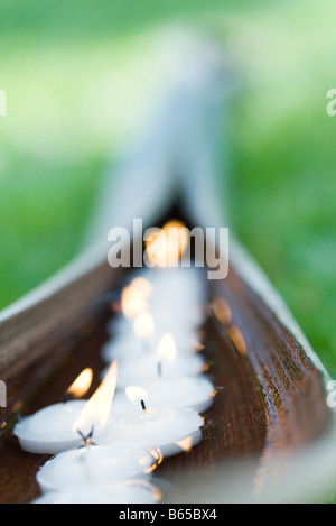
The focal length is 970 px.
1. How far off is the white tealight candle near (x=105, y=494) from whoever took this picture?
33.2 centimeters, roughly.
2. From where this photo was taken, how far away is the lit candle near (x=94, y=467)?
The camera is 34.5 centimeters from the lit candle near (x=94, y=467).
